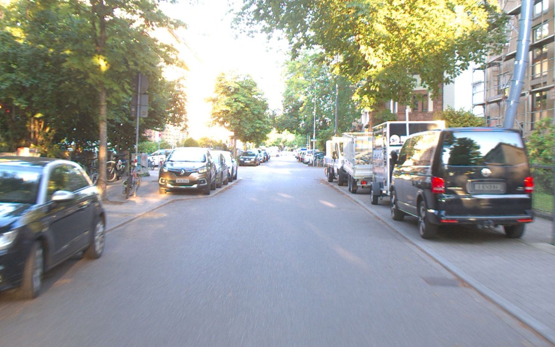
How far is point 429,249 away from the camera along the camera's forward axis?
32.9 feet

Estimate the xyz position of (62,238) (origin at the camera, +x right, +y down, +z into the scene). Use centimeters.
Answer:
(-252, 73, 742)

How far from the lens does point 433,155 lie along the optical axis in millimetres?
11053

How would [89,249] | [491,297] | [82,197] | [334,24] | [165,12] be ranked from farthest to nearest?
[334,24]
[165,12]
[89,249]
[82,197]
[491,297]

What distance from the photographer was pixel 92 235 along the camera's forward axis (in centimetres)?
860

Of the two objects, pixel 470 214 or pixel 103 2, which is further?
pixel 103 2

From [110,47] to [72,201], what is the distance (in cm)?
1310

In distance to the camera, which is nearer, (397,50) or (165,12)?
(165,12)

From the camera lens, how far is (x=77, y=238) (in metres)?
8.09

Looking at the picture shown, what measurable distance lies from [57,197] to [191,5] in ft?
39.0

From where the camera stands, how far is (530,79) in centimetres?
3026

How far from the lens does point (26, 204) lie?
6.99 metres

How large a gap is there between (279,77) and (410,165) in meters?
44.6

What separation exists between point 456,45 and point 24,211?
2044 centimetres

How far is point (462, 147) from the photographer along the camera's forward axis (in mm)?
10613

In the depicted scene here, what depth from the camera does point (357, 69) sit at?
1119 inches

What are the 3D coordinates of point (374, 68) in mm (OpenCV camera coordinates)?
(4172, -4292, 26508)

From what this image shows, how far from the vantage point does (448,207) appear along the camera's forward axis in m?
10.6

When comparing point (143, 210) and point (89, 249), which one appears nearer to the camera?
point (89, 249)

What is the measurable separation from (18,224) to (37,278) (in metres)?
0.56

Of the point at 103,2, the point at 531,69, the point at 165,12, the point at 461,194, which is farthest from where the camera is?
the point at 531,69

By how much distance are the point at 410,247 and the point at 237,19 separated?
15.7 metres

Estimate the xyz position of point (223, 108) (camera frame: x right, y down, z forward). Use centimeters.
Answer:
(-534, -611, 6121)
